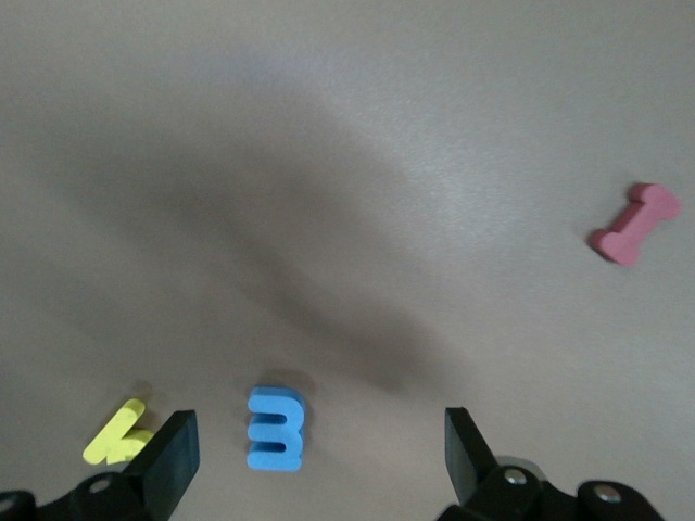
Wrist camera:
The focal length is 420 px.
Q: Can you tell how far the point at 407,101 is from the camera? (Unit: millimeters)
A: 160
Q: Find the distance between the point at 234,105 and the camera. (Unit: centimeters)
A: 16.0
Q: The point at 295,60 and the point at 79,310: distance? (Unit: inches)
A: 5.3
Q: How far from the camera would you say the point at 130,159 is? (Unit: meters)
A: 0.164
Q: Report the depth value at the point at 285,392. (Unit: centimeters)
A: 18.0
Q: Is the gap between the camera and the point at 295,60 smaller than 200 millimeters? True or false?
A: true
